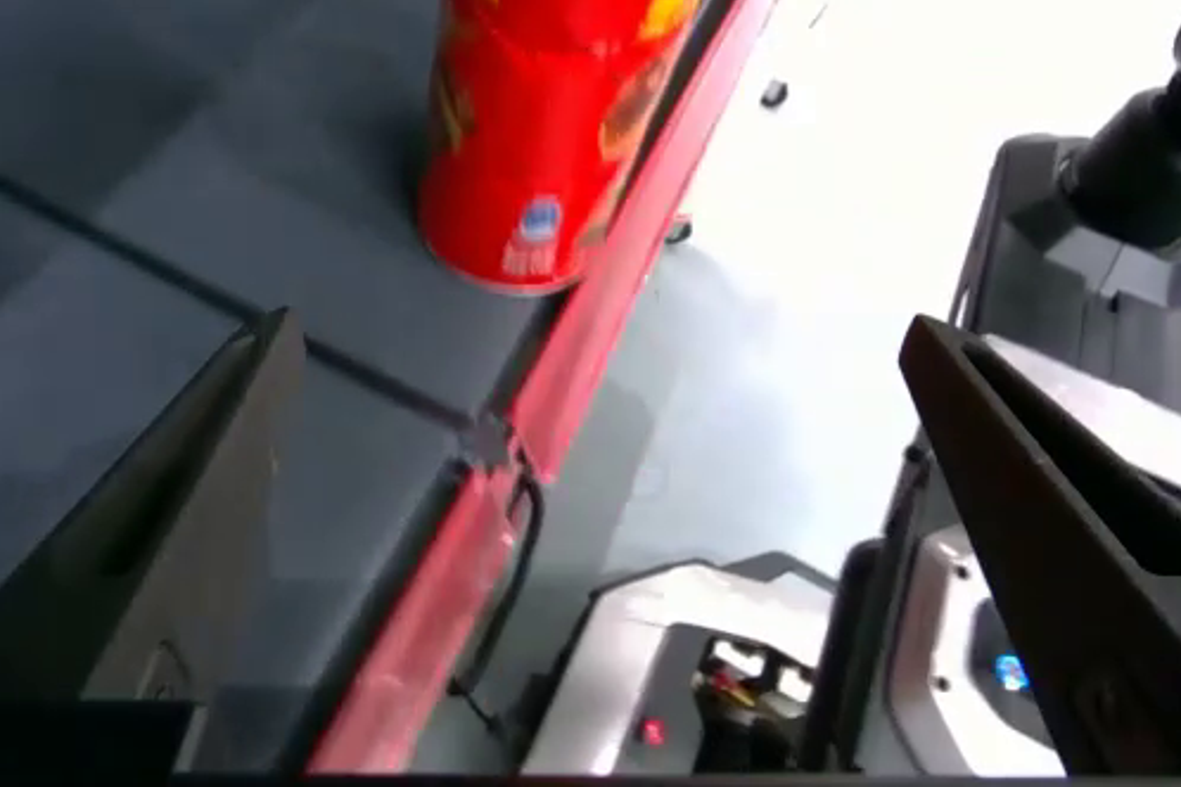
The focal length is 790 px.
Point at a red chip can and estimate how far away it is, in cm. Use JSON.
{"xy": [567, 5], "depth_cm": 17.2}
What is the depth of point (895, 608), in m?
0.40
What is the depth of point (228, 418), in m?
0.10
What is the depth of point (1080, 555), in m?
0.09
